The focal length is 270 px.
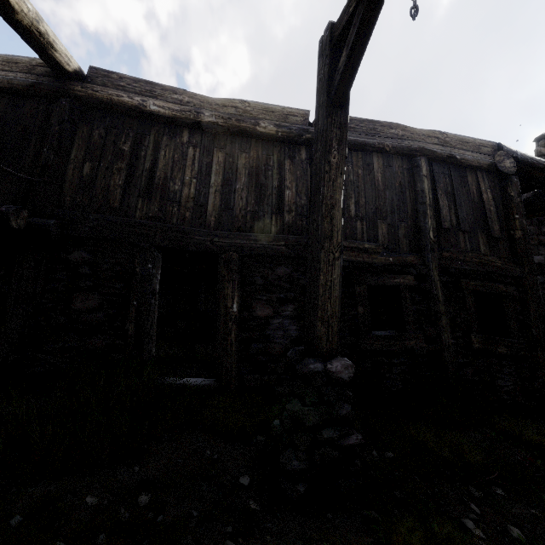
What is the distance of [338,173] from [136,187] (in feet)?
12.2

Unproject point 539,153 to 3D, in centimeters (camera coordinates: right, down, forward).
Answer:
(1186, -528, 1210)

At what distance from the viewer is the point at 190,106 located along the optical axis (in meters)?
5.38

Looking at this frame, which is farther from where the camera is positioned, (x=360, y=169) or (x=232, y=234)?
(x=360, y=169)

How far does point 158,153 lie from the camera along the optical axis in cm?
510

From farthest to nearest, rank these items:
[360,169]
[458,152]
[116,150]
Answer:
[458,152], [360,169], [116,150]

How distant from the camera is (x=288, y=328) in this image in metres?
4.88

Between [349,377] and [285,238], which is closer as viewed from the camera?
[349,377]

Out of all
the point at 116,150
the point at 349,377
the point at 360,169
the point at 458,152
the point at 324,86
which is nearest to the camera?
the point at 349,377

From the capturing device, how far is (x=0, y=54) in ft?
16.0

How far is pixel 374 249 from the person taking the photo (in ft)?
18.0

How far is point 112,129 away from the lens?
16.4 ft

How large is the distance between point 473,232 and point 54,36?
336 inches

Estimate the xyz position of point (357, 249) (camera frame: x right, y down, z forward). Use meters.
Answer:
(1.68, -0.46, 5.39)

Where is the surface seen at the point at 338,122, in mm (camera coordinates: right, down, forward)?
(706, -1608, 2916)

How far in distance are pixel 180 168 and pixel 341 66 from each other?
3421mm

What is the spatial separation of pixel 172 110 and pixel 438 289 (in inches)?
247

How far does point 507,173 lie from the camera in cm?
631

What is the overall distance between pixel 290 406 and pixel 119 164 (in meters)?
4.84

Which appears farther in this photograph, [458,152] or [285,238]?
[458,152]

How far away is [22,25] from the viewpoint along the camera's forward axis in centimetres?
375

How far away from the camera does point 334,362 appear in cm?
276

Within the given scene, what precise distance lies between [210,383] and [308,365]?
2.49 m
